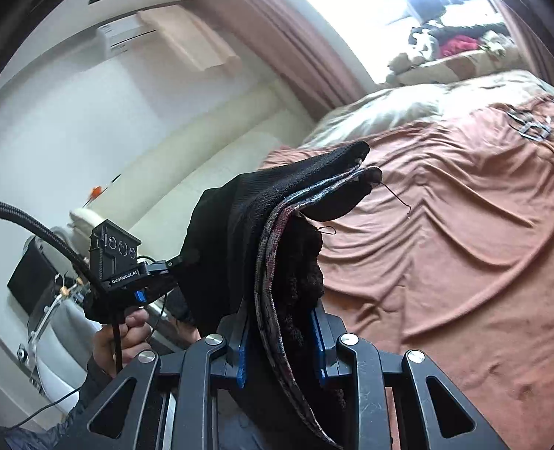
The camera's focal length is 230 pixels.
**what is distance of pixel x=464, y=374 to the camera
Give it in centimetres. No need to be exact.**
About 14 centimetres from the camera.

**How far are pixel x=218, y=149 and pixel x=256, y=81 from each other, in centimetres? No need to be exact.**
Straight line: 72 centimetres.

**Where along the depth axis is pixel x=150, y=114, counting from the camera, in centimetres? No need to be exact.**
Around 113 centimetres.

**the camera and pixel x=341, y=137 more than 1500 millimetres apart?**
no

